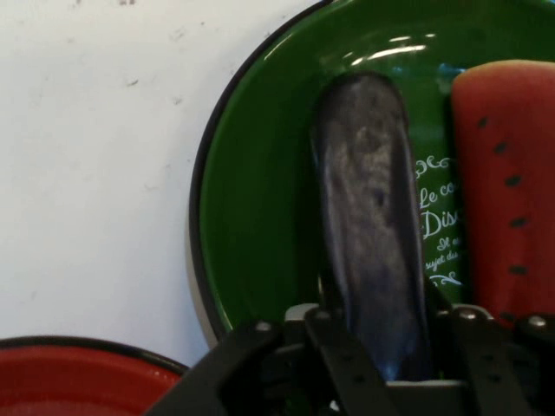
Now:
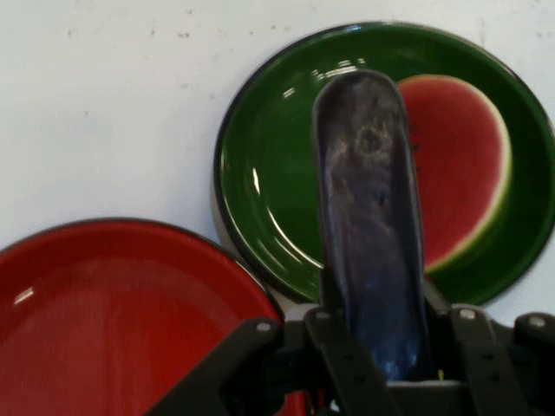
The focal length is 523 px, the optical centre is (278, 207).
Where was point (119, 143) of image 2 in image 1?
[35, 184]
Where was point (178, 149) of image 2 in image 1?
[130, 190]
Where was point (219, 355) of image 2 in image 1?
on the gripper
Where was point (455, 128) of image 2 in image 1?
out of view
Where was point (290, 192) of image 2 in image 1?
[315, 256]
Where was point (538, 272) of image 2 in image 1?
out of view
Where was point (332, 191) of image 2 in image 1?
moved
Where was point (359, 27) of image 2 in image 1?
out of view
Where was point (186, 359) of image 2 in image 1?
out of view
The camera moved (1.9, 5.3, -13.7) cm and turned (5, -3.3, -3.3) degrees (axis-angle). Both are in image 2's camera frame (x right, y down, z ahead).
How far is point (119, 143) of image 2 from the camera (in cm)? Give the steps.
Match in image 1: (35, 184)
Lens distortion: small
Without the rotation = (35, 184) rotated by (-5, 3.3, 3.3) degrees = (71, 217)
Parallax in y = 217 − 143 = 74 px
Pixels from centre = 217 − 207 = 10 px
Depth = (focal length × move down − pixels from centre × move ahead) ÷ parallax = (523 × 5.3 − 10 × (-13.7)) ÷ 74 = (2771.9 − (-137)) ÷ 74 = 2908.9 ÷ 74 = 39.3 cm
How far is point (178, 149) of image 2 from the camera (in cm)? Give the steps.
Match in image 1: (130, 190)
Lens distortion: small
Without the rotation = (130, 190) rotated by (-5, 3.3, 3.3) degrees = (162, 228)
Parallax in y = 228 − 149 = 79 px
Pixels from centre = 228 − 207 = 21 px
Depth = (focal length × move down − pixels from centre × move ahead) ÷ parallax = (523 × 5.3 − 21 × (-13.7)) ÷ 79 = (2771.9 − (-287.7)) ÷ 79 = 3059.6 ÷ 79 = 38.7 cm
